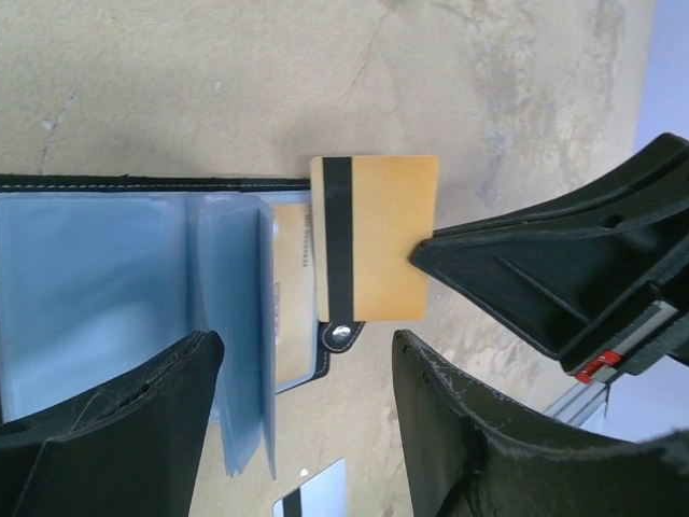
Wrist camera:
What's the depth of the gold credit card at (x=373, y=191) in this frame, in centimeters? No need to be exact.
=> 20
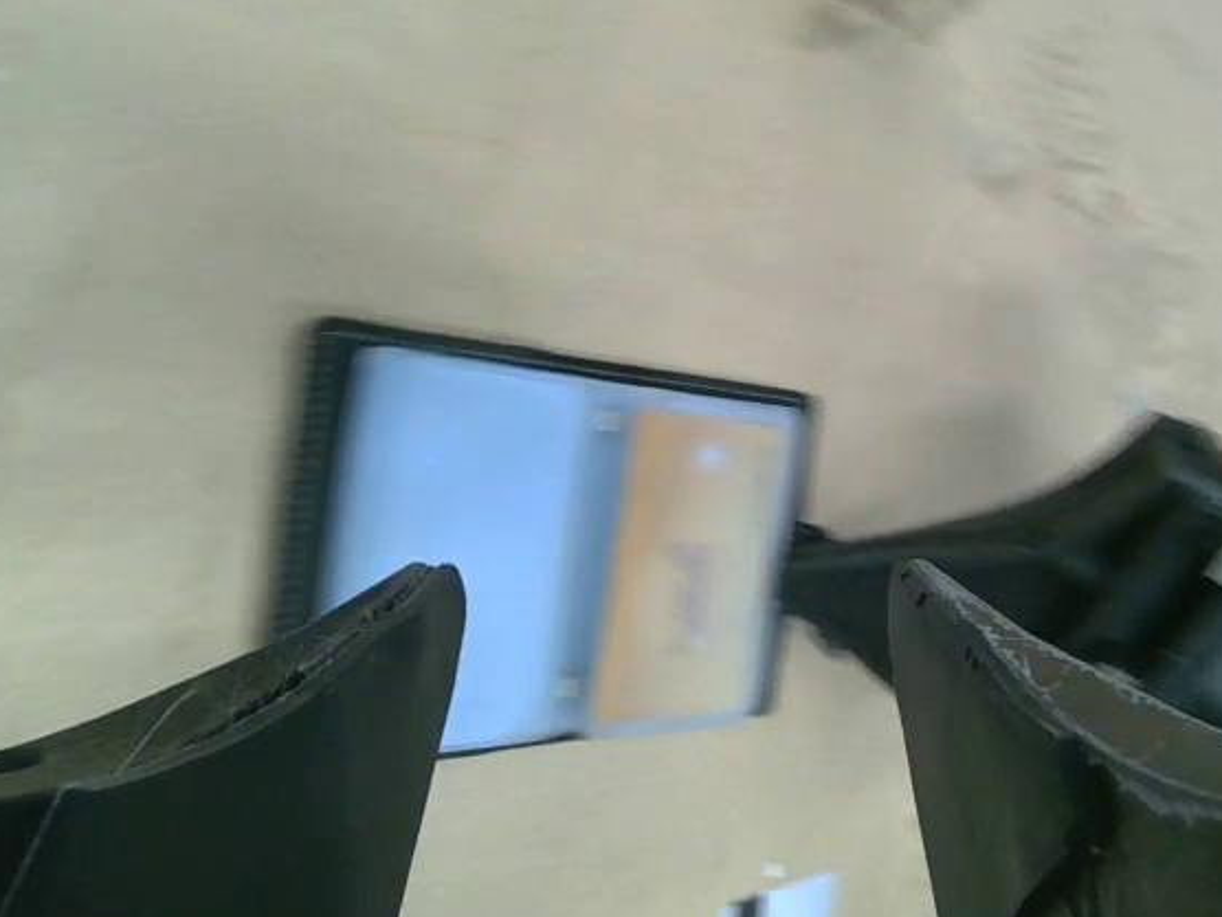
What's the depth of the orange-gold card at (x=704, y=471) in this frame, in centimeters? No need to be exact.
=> 27
